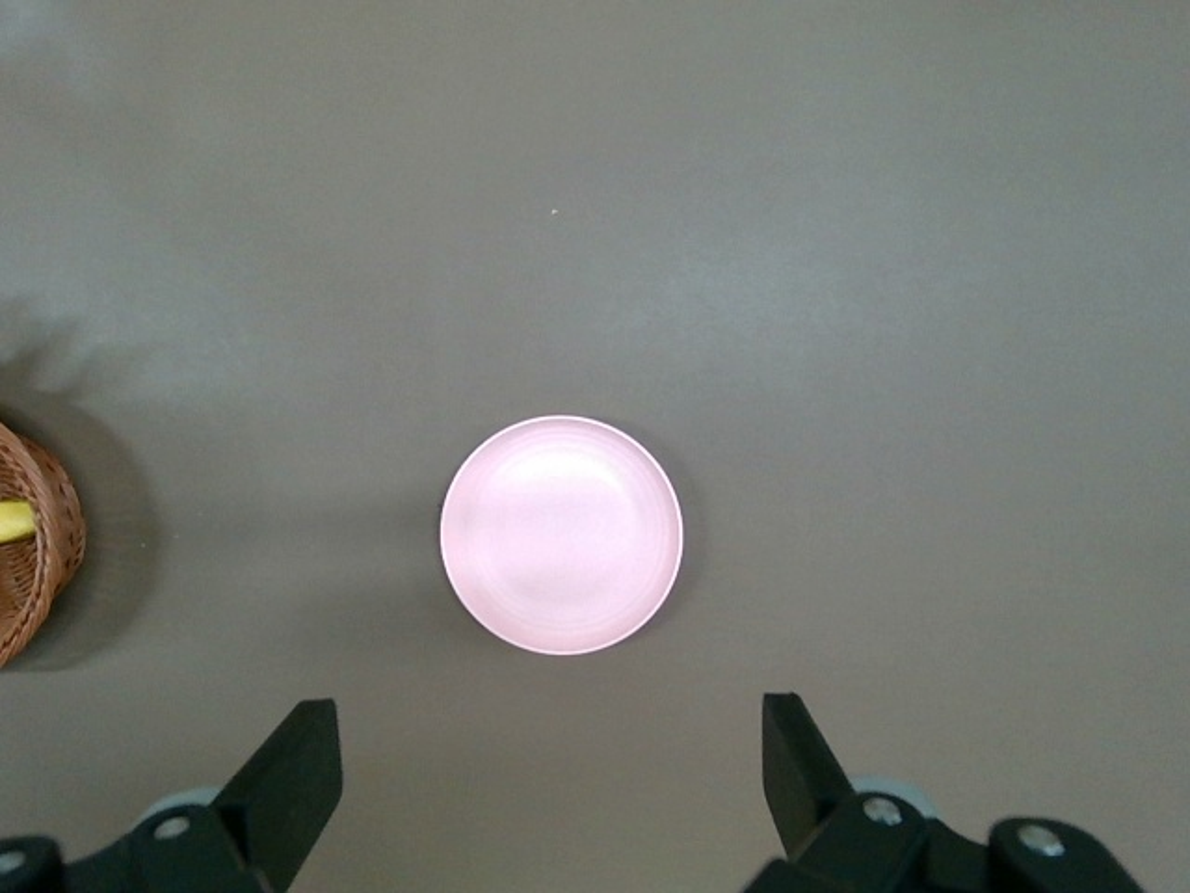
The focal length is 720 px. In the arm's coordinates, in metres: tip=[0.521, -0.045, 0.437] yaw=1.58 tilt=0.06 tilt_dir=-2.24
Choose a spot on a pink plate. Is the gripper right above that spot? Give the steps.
Pink plate: at (560, 533)
Going straight down, the gripper lands at: (608, 482)
Offset right in the picture ≈ -0.040 m
Offset up in the picture ≈ -0.042 m
Picture right, in the arm's axes = (cos(yaw), sin(yaw)) = (cos(1.58), sin(1.58)) = (-0.009, 1.000)
Picture up, in the arm's axes = (-sin(yaw), cos(yaw)) = (-1.000, -0.009)
Move = offset right × picture right + offset up × picture up = -0.040 × (-0.009, 1.000) + (-0.042) × (-1.000, -0.009) = (0.042, -0.040) m
Goal = tip + move = (0.521, -0.045) + (0.042, -0.040) = (0.563, -0.085) m
Distance to move = √(0.042² + (-0.040)²) = 0.058 m
Lined up (within 0.02 m)? 0.058 ≥ 0.02, so no
